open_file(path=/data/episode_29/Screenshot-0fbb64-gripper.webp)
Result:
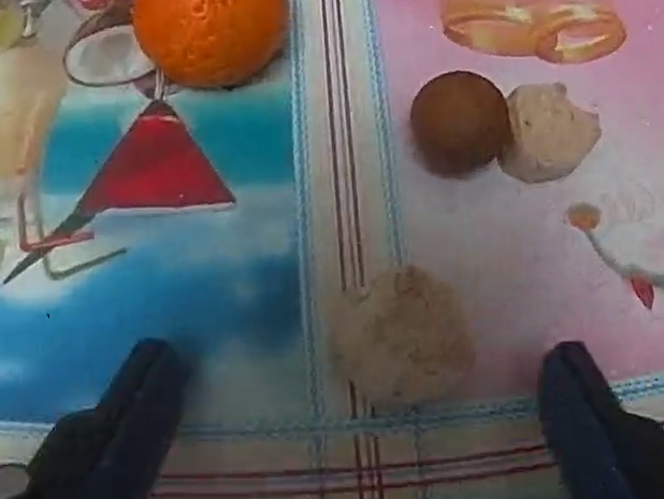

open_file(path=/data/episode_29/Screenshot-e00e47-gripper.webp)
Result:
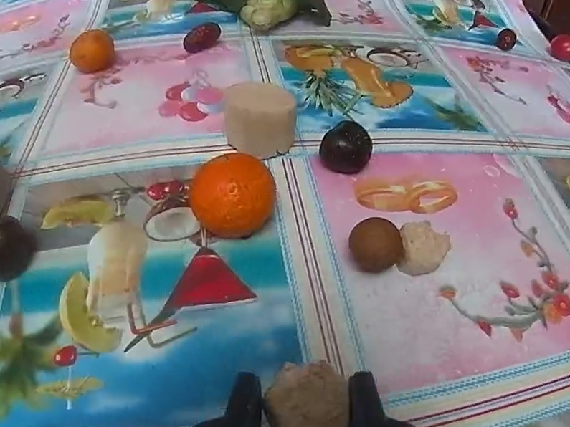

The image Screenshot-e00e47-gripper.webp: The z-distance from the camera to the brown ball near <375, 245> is 0.164 metres.
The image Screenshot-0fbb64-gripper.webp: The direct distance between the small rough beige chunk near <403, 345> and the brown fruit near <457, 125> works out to 0.047 metres.
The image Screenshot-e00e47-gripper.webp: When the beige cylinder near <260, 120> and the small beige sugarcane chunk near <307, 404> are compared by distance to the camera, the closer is the small beige sugarcane chunk.
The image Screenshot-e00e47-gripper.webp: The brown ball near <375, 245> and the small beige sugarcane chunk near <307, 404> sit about 0.074 metres from each other.
